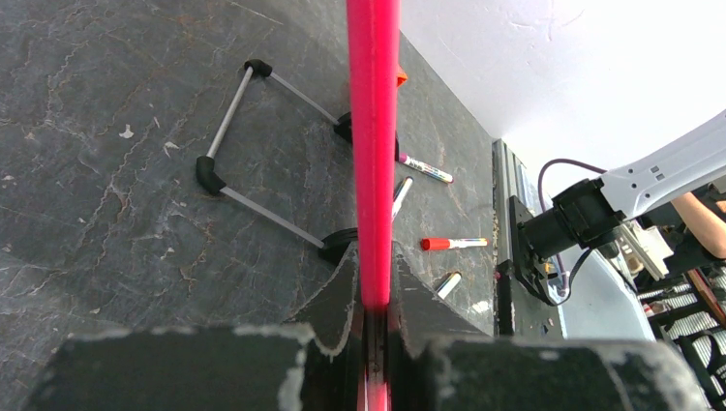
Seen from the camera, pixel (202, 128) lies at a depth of 0.291 meters.
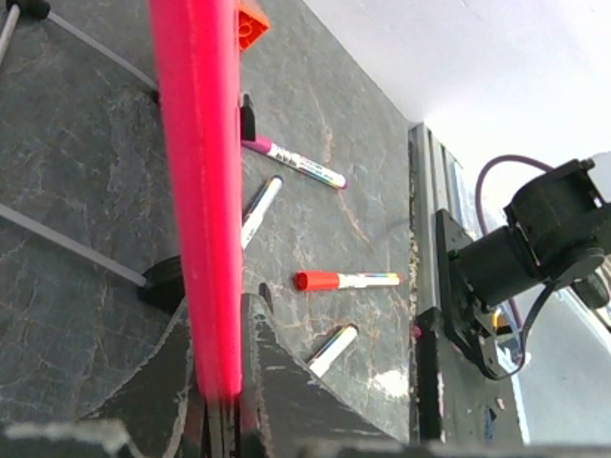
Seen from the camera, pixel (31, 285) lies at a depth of 0.248 meters.
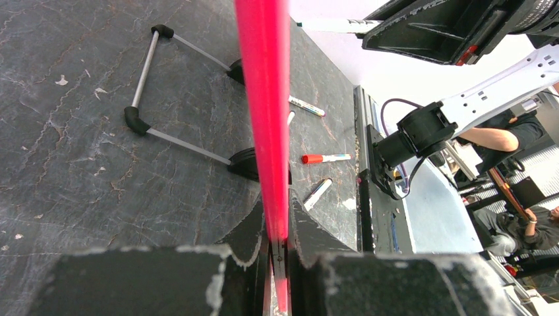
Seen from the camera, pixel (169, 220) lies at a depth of 0.214 meters.
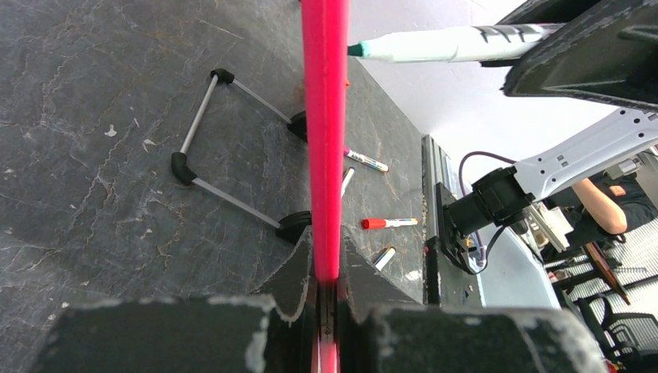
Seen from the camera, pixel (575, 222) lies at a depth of 1.442 meters.
